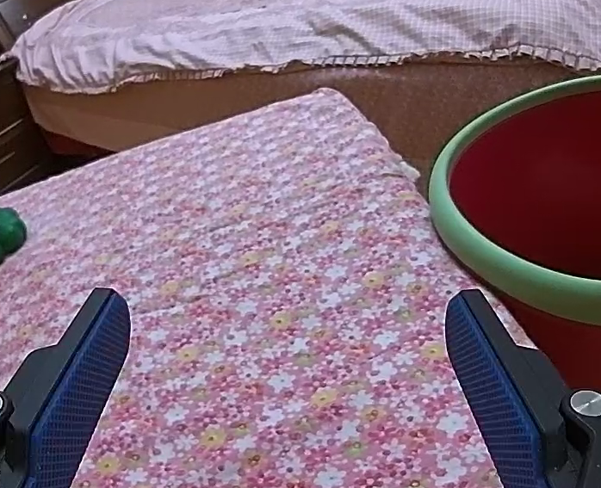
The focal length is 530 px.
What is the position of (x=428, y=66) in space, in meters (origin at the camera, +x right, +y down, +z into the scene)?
(0.220, -0.297, 0.853)

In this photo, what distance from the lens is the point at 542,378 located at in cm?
8.6

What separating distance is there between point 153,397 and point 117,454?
42 millimetres

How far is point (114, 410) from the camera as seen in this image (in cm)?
29.1

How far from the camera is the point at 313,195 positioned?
0.415m

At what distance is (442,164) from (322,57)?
0.685m

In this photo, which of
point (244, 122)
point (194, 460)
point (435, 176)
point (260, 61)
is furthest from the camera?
point (260, 61)

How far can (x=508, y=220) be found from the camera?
17.82 inches

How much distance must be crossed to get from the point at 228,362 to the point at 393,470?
12.0 cm

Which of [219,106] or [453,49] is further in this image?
[219,106]

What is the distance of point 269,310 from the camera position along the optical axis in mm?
331

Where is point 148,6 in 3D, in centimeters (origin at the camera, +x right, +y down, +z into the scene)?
(-56.5, -86.0, 176.3)

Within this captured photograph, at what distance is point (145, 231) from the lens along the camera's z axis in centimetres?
44.3

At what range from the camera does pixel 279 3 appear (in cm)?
131.5

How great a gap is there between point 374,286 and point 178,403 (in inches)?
5.26

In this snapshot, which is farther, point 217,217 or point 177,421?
point 217,217

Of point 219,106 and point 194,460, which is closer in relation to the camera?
point 194,460

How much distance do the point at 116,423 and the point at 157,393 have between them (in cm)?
3.0

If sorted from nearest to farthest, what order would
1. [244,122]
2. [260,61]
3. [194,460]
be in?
1. [194,460]
2. [244,122]
3. [260,61]

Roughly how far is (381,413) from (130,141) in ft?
4.708

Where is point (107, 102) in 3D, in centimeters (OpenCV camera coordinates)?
(-57.6, -40.5, 146.8)

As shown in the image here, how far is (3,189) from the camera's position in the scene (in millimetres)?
1802

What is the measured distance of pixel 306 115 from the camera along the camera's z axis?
541 mm
